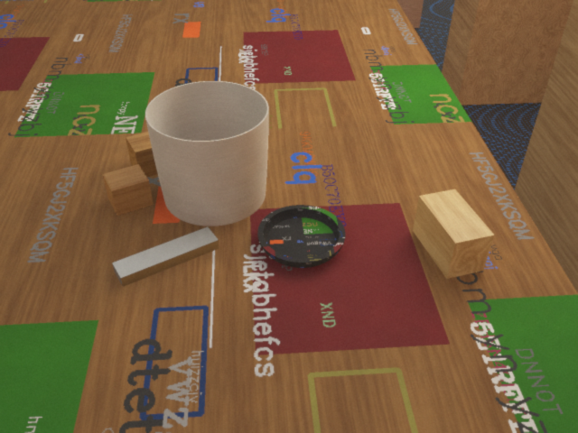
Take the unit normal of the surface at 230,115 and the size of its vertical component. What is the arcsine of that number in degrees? ~2 deg
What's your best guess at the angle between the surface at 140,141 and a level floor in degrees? ~0 deg
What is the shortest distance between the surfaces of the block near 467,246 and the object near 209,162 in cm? ~12.8 cm
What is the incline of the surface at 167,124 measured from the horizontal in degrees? ~88 deg
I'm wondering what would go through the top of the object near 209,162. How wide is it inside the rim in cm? ~9.6 cm
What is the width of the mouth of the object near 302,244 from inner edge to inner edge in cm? ~6.1 cm
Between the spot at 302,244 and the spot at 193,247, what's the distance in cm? ~8.6 cm
